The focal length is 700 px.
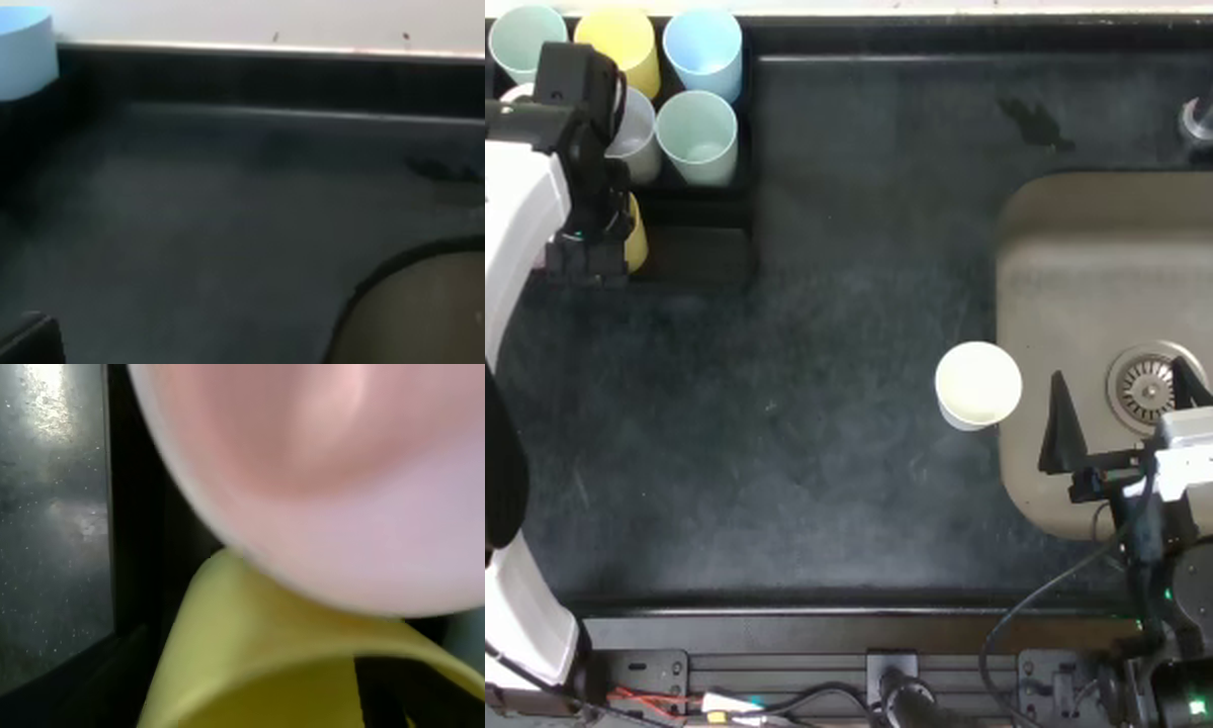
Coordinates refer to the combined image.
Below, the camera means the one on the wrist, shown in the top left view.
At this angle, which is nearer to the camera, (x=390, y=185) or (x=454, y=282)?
(x=454, y=282)

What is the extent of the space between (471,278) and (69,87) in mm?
342

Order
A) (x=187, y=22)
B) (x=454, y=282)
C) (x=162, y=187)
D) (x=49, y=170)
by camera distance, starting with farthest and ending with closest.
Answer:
(x=187, y=22), (x=49, y=170), (x=162, y=187), (x=454, y=282)

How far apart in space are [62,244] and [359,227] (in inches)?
6.56

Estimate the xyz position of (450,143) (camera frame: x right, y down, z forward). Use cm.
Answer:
(14.0, -2.6, 45.6)

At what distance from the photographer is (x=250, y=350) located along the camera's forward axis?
32.4cm

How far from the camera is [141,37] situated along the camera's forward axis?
56.4cm

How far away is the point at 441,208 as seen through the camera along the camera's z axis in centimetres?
39.1

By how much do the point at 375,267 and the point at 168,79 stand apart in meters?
0.264

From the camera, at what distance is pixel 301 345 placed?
320 mm

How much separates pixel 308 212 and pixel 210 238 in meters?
0.057

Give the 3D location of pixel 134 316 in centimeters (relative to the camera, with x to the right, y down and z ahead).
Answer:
(-4.9, 6.4, 36.0)

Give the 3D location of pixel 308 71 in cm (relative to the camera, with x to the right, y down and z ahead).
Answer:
(4.9, -8.2, 51.0)

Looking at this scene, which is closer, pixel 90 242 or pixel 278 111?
pixel 90 242

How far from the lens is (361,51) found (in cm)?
50.1

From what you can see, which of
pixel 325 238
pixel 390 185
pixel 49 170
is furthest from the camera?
pixel 49 170

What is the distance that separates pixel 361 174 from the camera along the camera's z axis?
43.7cm

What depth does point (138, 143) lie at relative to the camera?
1.695 ft

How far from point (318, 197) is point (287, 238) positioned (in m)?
0.041

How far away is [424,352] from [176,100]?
0.295m

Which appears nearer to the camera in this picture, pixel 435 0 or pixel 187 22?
pixel 435 0

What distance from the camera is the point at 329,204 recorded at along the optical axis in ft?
1.353

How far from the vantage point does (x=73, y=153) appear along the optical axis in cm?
51.8
